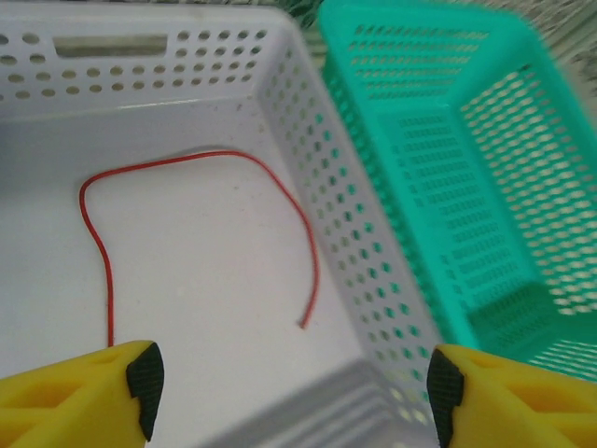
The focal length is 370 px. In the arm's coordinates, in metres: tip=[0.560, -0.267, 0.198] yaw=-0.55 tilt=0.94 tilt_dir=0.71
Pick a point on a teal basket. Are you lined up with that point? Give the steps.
Teal basket: at (476, 144)
Where the gripper would land if it went straight down: (191, 378)
Gap right in the picture ≈ 0.288 m
Gap up in the picture ≈ 0.253 m
Picture right, in the arm's axes = (cos(yaw), sin(yaw)) = (cos(-0.55), sin(-0.55)) = (0.853, -0.523)
Picture up, in the arm's axes = (-sin(yaw), cos(yaw)) = (0.523, 0.853)
Move = gap right · picture right + gap up · picture up = 0.288 · (0.853, -0.523) + 0.253 · (0.523, 0.853) = (0.378, 0.065) m
Target = tip + move = (0.560, -0.267) + (0.378, 0.065) = (0.938, -0.202) m
Length of the move = √(0.378² + 0.065²) = 0.384 m
Lined up (within 0.02 m)? 0.384 ≥ 0.02, so no
